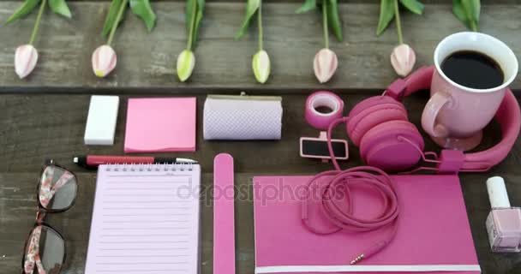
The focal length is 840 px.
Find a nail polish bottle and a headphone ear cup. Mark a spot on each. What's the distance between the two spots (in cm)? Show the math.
Nail polish bottle: pixel (502, 219), depth ≈ 84.7 cm
Headphone ear cup: pixel (392, 145), depth ≈ 85.4 cm
Difference across the image ≈ 13.2 cm
Depth difference = 85.4 - 84.7 = 0.7 cm
Straight-line distance = sqrt(difference across the image^2 + depth difference^2) = sqrt(13.2^2 + 0.7^2) = 13.2 cm
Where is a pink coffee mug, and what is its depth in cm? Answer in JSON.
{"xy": [463, 102], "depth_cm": 84.4}
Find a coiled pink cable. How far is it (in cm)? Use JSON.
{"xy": [346, 213], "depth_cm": 84.8}
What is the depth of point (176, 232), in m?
0.860
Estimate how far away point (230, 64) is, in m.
0.969
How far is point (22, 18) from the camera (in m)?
1.000
